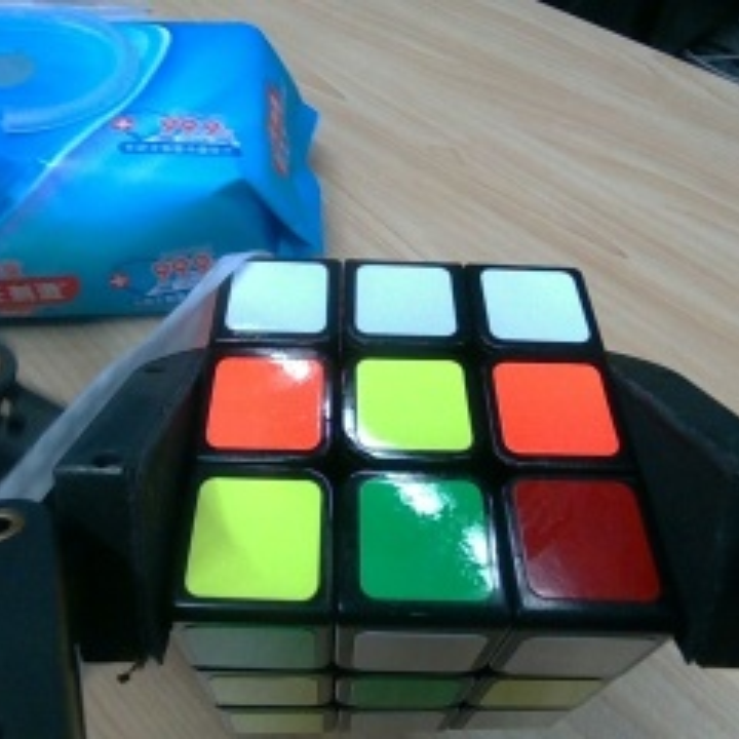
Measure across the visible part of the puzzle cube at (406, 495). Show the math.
Real size ≈ 4.9 cm
Edges: (189, 495), (642, 495)
Apparent size = 642 − 189 = 453 px
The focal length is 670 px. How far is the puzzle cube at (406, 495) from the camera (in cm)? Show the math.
Distance from the camera = focal length × real size ÷ apparent size = 670 × 4.9 ÷ 453 = 7.2 cm
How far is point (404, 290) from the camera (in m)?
0.090
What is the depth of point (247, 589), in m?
0.066
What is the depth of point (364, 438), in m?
0.075
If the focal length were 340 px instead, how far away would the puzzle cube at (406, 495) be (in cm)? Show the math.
Distance from the camera = focal length × real size ÷ apparent size = 340 × 4.9 ÷ 453 = 3.7 cm
